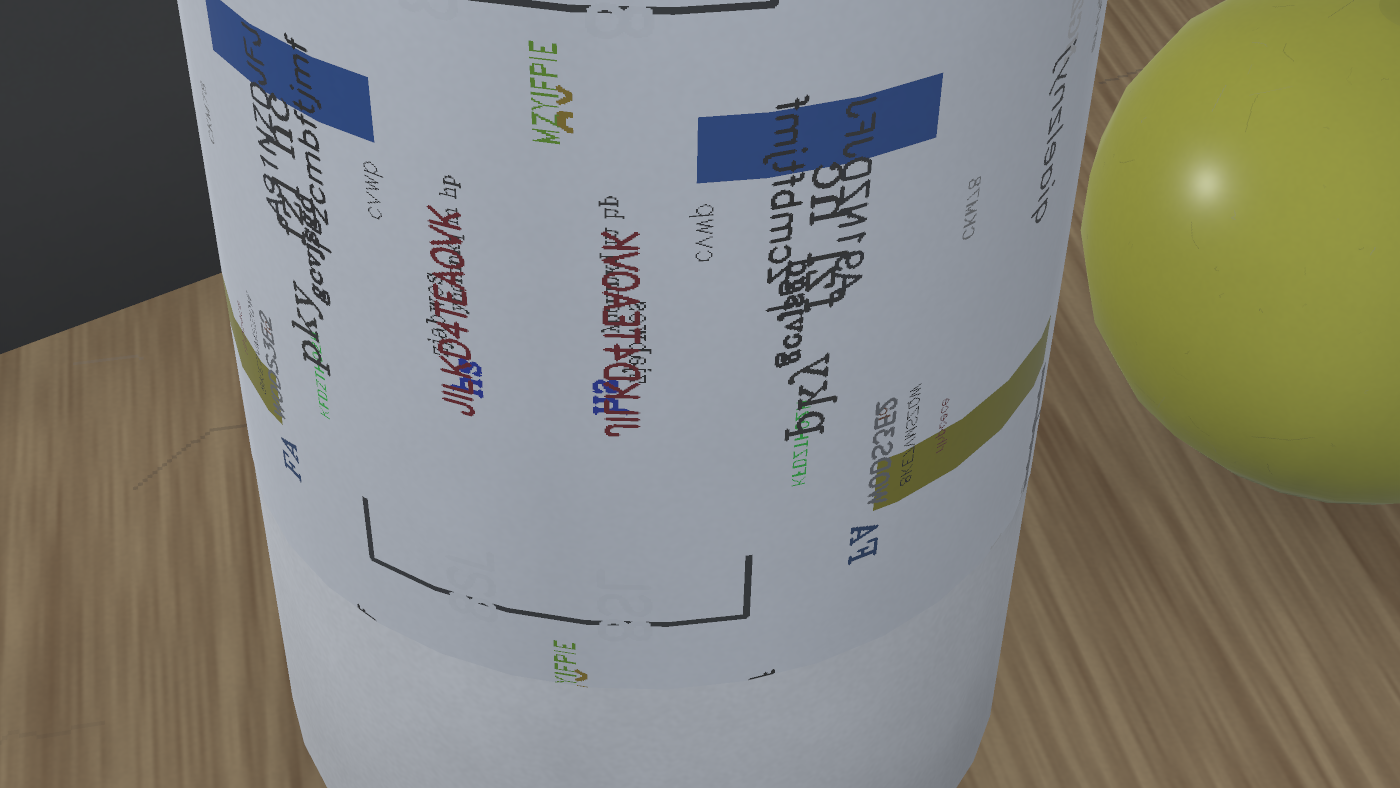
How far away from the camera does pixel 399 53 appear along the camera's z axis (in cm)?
16.1

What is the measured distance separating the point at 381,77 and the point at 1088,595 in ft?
0.458

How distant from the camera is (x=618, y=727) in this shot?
0.207m

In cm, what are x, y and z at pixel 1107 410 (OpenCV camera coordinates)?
(5.8, 0.2, 29.8)

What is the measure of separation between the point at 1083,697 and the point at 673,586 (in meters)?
0.082

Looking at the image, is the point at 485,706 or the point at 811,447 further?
the point at 485,706

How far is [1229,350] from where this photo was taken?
25.2 cm

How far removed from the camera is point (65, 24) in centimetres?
28.0

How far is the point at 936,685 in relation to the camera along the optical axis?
223mm

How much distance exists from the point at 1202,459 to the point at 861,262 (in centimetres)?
13.0

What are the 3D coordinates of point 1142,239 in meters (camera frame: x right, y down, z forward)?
(0.055, -0.019, 0.259)

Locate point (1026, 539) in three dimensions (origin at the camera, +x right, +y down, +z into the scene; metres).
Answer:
(0.043, 0.019, 0.277)

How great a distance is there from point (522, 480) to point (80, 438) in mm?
124

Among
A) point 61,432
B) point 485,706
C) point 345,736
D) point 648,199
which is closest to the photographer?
point 648,199

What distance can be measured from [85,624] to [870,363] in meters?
0.126

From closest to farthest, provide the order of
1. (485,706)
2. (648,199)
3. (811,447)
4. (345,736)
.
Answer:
(648,199)
(811,447)
(485,706)
(345,736)

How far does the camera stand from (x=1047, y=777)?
247mm

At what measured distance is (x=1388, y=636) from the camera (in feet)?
0.869

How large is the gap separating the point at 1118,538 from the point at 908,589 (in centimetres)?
7.9

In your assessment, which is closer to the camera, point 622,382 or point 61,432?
point 622,382

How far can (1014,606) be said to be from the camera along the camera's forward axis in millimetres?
268

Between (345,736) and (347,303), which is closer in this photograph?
(347,303)

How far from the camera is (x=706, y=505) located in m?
0.188
